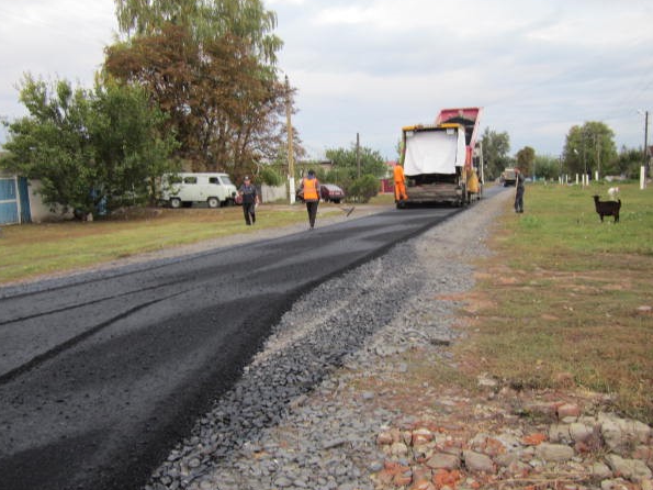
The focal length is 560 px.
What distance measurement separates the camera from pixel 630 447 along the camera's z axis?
323cm

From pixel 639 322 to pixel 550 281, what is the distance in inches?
91.8

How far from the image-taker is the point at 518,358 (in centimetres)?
476

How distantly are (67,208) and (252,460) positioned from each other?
26.3m

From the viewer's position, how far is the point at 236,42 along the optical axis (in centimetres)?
3478

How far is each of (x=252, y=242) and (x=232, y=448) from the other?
35.7 feet

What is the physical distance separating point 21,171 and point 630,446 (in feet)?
89.9

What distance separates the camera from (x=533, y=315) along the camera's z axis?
6193mm

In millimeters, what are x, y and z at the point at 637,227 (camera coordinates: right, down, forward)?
(7977, -436, 14502)

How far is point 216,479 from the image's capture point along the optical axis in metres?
3.08

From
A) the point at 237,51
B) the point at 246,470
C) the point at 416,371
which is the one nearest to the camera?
the point at 246,470

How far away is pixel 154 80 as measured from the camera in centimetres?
3367

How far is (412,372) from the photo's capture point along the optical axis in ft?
15.2

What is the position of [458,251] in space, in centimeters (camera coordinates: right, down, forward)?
(274, 13, 1172)

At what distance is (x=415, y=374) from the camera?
4612 mm

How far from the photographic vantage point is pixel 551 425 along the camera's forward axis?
356 centimetres

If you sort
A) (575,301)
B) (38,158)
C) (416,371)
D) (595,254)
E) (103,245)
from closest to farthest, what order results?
(416,371) → (575,301) → (595,254) → (103,245) → (38,158)

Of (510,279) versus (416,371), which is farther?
(510,279)

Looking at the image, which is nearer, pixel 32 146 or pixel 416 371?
pixel 416 371

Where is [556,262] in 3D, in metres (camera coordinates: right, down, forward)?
(4.06, 0.30, 9.93)

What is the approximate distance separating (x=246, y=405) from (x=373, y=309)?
300 centimetres

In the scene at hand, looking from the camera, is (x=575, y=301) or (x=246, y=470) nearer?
(x=246, y=470)

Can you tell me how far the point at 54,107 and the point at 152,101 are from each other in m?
8.76
